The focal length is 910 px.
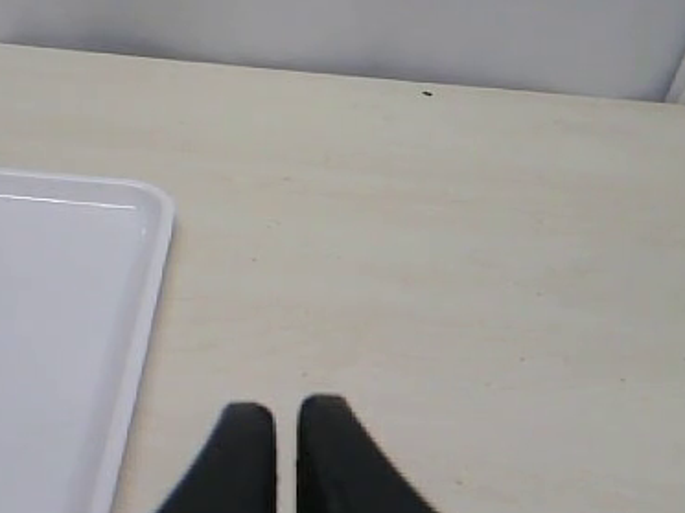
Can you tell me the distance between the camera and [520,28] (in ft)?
2.25

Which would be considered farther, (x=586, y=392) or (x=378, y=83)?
(x=378, y=83)

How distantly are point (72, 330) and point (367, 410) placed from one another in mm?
144

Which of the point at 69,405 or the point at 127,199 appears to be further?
the point at 127,199

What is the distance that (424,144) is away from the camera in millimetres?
628

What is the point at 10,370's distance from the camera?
15.55 inches

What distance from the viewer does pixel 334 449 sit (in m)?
0.10

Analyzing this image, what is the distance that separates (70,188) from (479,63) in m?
0.34

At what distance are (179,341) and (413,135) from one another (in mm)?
274

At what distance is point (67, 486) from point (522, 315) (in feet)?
0.81

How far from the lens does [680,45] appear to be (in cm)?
69.4

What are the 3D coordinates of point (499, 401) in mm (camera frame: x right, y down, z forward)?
(71, 66, 425)

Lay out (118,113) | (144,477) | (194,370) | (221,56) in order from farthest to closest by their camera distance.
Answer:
(221,56) > (118,113) > (194,370) > (144,477)

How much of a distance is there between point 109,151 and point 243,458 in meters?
0.50

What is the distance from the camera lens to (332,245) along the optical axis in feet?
1.68

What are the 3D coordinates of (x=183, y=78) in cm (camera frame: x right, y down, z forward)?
(-12.0, -13.5, 67.5)

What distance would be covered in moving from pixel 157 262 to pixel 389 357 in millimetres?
129

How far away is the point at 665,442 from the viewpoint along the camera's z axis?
419 millimetres

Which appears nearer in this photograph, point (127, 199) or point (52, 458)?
point (52, 458)

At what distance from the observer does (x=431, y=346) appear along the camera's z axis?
17.71 inches

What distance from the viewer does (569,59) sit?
0.70 m

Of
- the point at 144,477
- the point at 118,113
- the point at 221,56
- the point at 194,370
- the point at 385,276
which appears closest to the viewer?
the point at 144,477

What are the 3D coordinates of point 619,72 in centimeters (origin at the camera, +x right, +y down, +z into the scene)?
(20.5, -13.8, 70.7)
